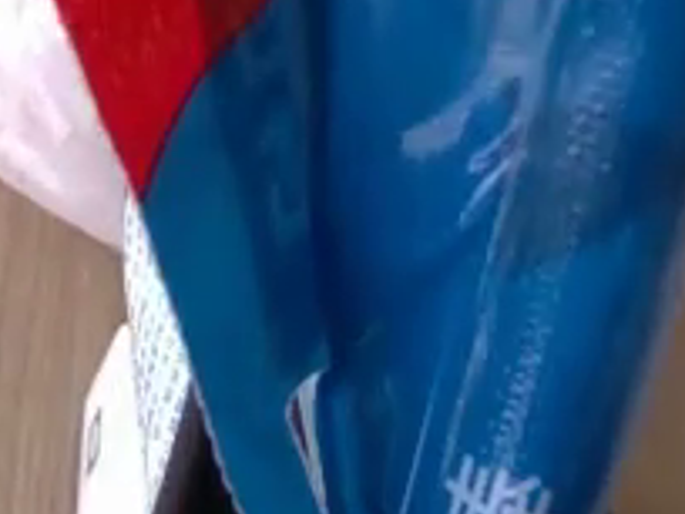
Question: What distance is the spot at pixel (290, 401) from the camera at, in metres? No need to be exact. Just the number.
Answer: 0.06

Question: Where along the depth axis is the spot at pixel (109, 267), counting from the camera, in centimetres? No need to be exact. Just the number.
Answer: 36

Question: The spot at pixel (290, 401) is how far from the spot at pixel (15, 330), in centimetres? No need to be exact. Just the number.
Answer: 29

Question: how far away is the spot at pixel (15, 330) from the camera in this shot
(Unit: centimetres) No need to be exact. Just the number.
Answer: 33

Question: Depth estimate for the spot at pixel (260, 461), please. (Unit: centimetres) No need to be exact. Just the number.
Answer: 7

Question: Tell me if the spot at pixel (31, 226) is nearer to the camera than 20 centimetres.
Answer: no

